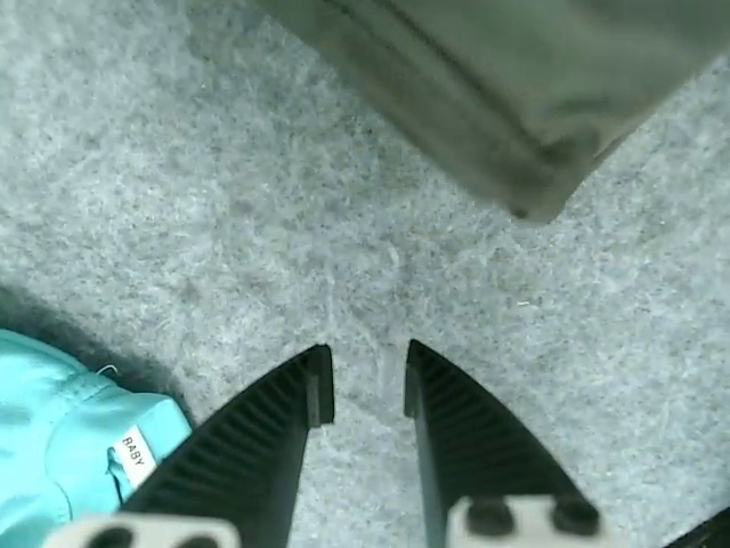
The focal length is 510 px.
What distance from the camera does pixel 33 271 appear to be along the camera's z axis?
165 mm

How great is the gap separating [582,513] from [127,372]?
0.522ft

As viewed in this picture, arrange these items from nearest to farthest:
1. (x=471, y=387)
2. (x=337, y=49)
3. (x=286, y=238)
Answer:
(x=471, y=387)
(x=337, y=49)
(x=286, y=238)

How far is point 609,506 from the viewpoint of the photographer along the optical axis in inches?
8.92

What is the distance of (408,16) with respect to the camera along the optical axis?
135 mm

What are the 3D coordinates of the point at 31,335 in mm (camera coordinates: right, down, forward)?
(-113, 20, 176)

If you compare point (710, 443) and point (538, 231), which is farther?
point (710, 443)

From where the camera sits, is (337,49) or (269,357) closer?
(337,49)

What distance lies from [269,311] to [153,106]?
0.07 meters

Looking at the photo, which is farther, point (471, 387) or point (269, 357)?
point (269, 357)

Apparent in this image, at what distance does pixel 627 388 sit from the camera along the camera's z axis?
7.72 inches

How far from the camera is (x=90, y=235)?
0.527 feet

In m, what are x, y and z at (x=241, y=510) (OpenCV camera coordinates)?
(-0.019, 0.037, 0.082)

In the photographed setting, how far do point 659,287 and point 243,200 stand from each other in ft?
0.46

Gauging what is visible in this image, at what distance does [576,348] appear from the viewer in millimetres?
186

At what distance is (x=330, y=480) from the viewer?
212 millimetres

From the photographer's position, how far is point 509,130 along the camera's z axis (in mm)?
149

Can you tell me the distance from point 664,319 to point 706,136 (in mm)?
64

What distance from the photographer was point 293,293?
17.2cm

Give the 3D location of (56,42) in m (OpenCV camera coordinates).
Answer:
(-0.081, -0.061, 0.135)

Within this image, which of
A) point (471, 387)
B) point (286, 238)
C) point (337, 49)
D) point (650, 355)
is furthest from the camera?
point (650, 355)

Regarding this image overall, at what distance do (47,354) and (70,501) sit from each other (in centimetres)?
6.4

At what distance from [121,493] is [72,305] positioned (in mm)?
74
